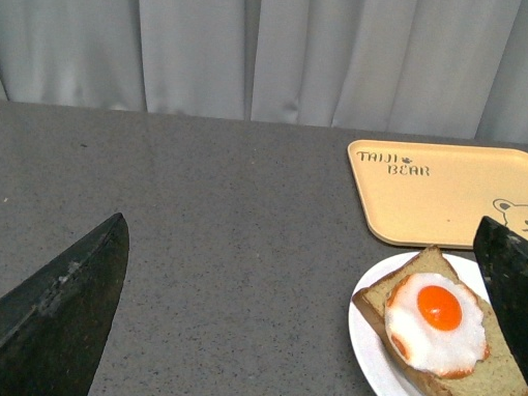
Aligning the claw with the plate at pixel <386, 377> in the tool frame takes 9.4 cm right and 26.4 cm down.
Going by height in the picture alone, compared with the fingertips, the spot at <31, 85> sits higher.
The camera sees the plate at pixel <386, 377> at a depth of 34.0 cm.
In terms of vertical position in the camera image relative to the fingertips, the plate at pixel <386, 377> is further down.
